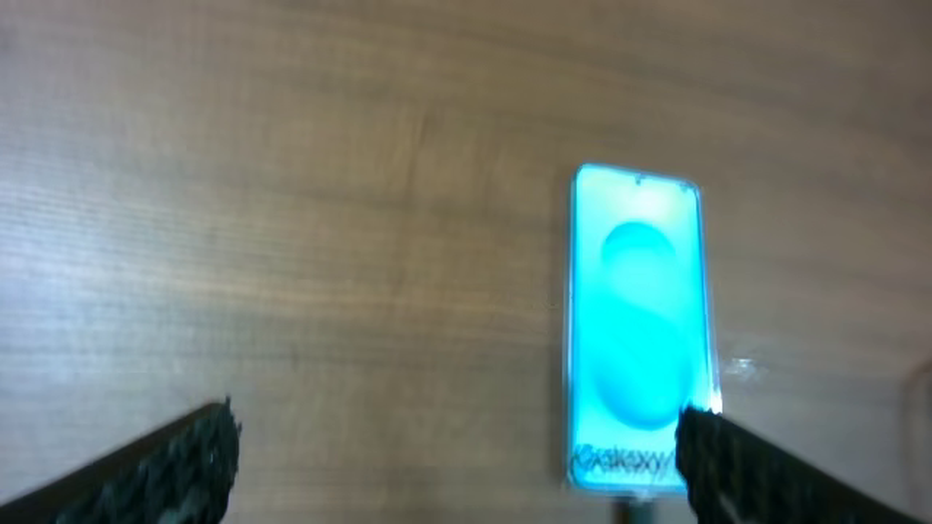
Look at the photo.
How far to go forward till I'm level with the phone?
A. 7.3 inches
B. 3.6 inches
B. 3.6 inches

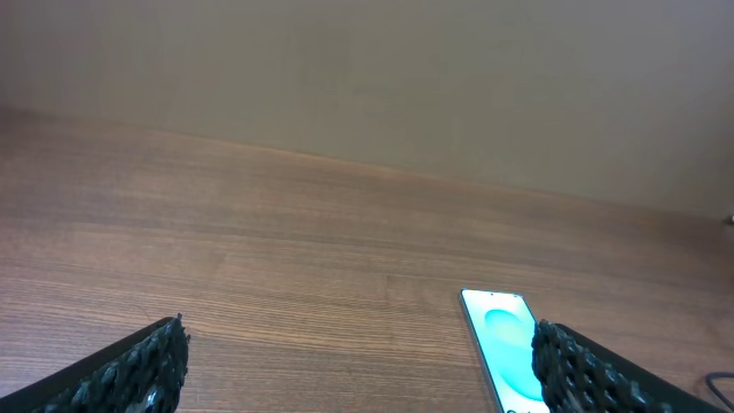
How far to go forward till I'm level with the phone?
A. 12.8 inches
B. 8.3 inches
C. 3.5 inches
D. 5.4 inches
B. 8.3 inches

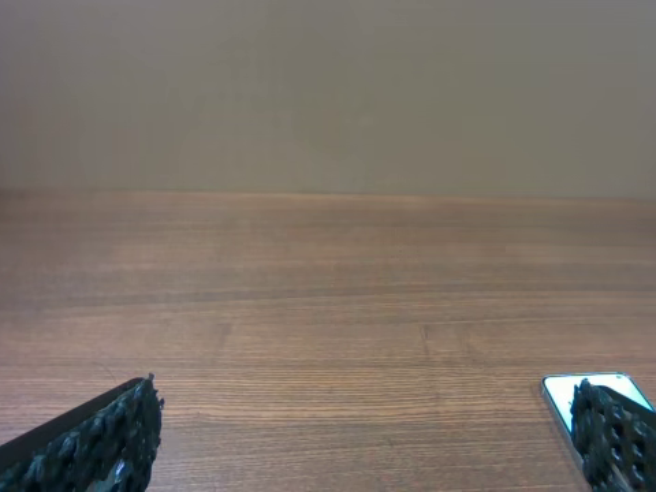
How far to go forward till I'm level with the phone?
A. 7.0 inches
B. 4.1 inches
A. 7.0 inches

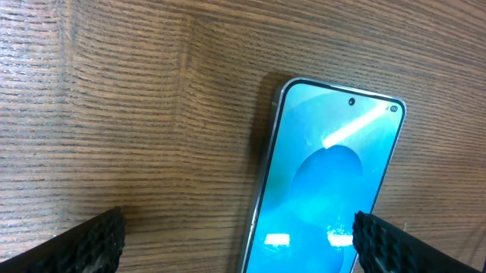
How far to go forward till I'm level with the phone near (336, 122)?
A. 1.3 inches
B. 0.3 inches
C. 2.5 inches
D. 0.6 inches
A. 1.3 inches

